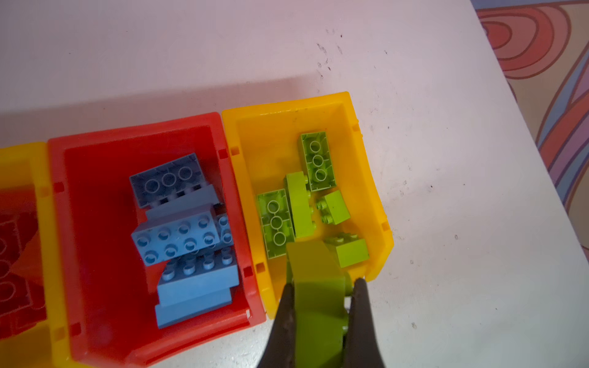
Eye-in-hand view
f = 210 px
**Question:** Range to the surface at x=89, y=67?
Options: 23.3 centimeters | 48.5 centimeters
**Answer:** 23.3 centimeters

**Question:** nearer the camera? the surface at x=81, y=85 or the blue legos at x=178, y=235
Options: the surface at x=81, y=85 | the blue legos at x=178, y=235
**Answer:** the blue legos at x=178, y=235

**Question:** How far is it from the green lego at x=315, y=306 over to the blue legos at x=178, y=235?
Options: 6.8 centimeters | 14.9 centimeters | 32.6 centimeters | 3.1 centimeters
**Answer:** 14.9 centimeters

**Question:** Guess how far the red bin at x=95, y=223 is from the lens.
Options: 72.4 centimeters | 16.1 centimeters | 7.6 centimeters | 34.1 centimeters
**Answer:** 16.1 centimeters

**Question:** Could you tell me how far apart the surface at x=89, y=67 and the red bin at x=95, y=223 really are?
Options: 18.4 centimeters | 4.4 centimeters | 11.5 centimeters | 7.1 centimeters
**Answer:** 18.4 centimeters

**Question:** How far are the surface at x=506, y=140 and the surface at x=181, y=120 from each other?
Options: 23.6 centimeters | 45.9 centimeters
**Answer:** 45.9 centimeters

